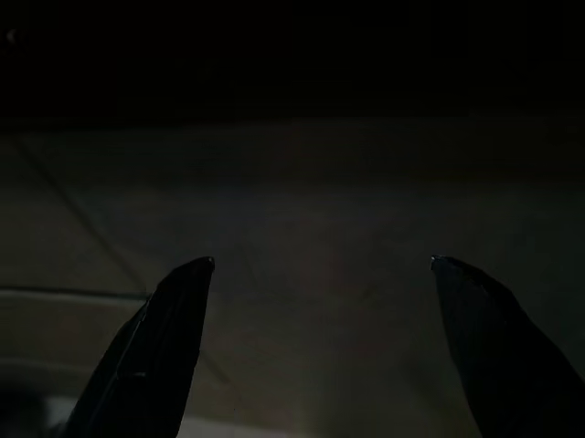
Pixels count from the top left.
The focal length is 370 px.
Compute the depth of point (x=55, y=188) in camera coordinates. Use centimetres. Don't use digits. twenty-four centimetres
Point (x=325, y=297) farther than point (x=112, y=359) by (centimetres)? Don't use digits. twenty-one centimetres
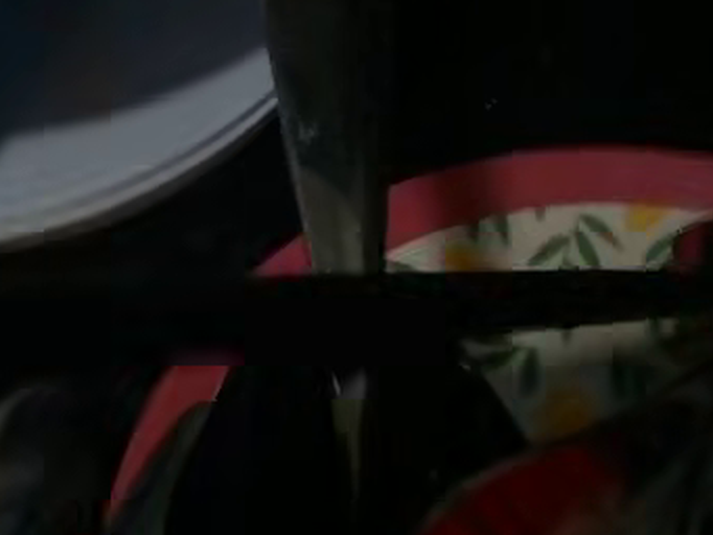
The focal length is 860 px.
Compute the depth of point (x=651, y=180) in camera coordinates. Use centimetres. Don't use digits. twenty-three centimetres
